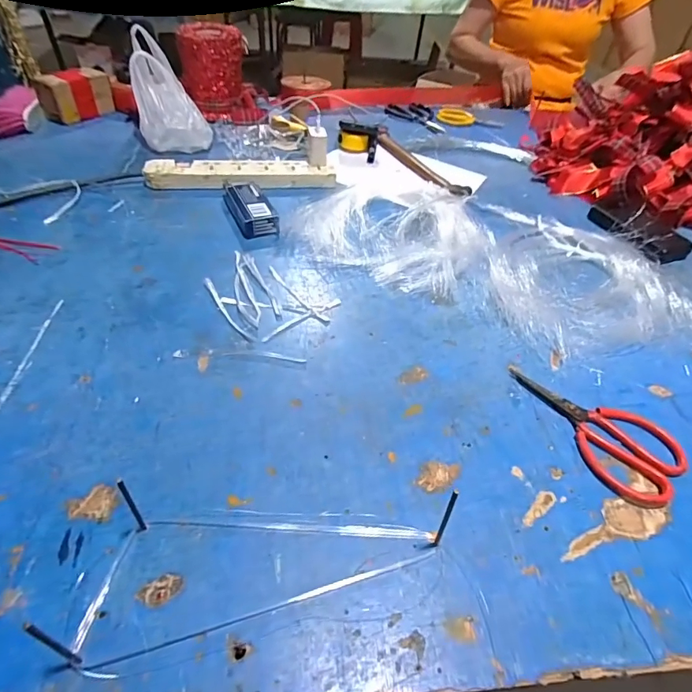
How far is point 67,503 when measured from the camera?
0.359 metres

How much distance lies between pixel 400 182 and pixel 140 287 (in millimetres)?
495

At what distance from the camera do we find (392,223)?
2.294ft

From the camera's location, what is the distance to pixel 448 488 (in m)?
0.399

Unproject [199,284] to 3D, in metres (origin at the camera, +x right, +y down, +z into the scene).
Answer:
(-0.186, -0.078, 0.567)

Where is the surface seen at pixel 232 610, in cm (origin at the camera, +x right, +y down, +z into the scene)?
(-8.2, 19.1, 32.2)

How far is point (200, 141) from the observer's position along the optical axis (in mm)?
833

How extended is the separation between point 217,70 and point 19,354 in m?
0.725

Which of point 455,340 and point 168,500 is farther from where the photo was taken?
point 455,340

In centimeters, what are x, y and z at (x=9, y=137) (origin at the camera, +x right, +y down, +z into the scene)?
(-63.9, -39.5, 84.4)

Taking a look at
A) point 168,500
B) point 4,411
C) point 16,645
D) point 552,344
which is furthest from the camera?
point 552,344

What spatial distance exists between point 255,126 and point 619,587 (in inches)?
36.80

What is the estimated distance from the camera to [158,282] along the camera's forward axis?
56.4 centimetres

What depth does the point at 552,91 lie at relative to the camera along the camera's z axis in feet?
3.946

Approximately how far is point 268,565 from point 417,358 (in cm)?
26.7

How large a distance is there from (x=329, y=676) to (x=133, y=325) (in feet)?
1.304

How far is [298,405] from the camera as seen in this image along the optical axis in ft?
1.475

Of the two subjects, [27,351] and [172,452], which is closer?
[172,452]

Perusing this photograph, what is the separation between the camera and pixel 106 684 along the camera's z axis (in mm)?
286

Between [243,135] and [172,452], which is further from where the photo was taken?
[243,135]

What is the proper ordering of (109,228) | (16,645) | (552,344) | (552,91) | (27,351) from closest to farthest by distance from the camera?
(16,645), (27,351), (552,344), (109,228), (552,91)

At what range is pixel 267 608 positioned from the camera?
0.324 metres

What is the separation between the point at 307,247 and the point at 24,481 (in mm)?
424
